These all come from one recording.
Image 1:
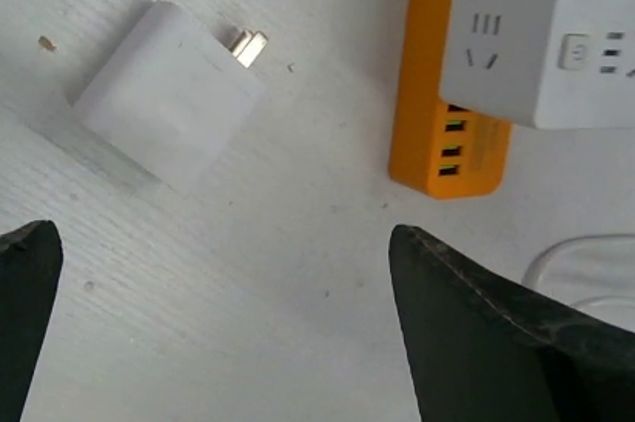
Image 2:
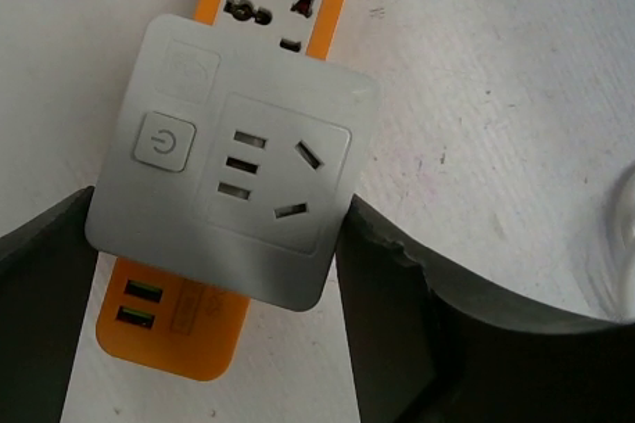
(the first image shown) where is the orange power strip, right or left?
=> right
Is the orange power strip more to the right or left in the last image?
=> left
